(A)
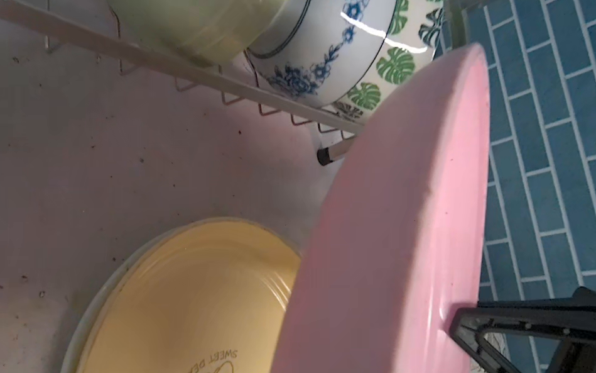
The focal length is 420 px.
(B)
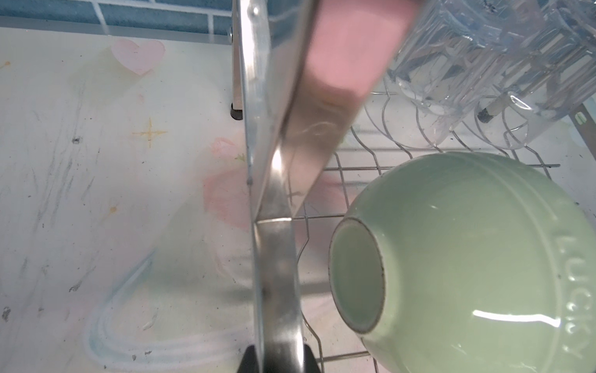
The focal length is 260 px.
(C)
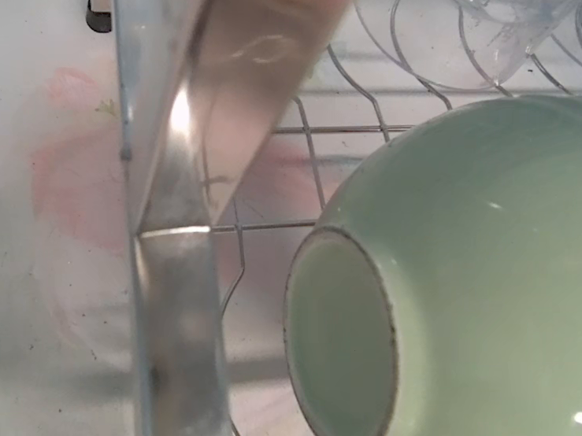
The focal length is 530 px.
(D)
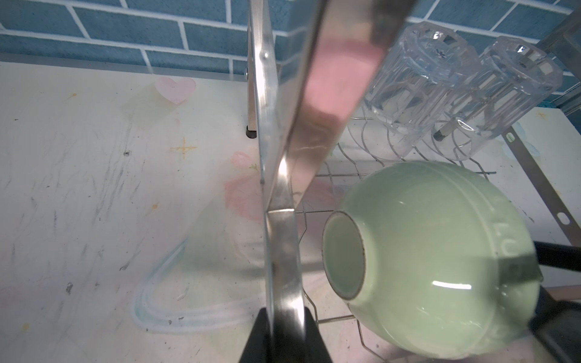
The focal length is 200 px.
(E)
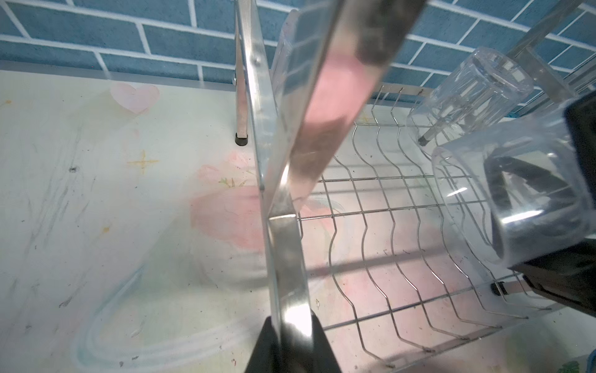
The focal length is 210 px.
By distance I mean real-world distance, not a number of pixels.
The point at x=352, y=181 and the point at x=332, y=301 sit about 0.144 metres from each other.
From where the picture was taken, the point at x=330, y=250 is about 0.240 metres away.
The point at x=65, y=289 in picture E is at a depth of 0.172 metres.
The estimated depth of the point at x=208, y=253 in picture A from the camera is 0.255 metres.
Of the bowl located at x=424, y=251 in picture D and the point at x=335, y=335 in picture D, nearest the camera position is the bowl located at x=424, y=251 in picture D.
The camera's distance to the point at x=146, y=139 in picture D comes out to 0.246 metres.
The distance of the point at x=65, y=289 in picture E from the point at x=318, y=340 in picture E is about 0.222 metres.
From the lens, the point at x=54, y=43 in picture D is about 0.277 metres away.
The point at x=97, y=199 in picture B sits 0.205 metres from the camera.
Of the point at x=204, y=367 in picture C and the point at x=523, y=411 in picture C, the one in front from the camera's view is the point at x=204, y=367 in picture C.
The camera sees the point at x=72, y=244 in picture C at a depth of 0.214 metres.
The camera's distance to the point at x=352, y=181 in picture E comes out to 0.283 metres.
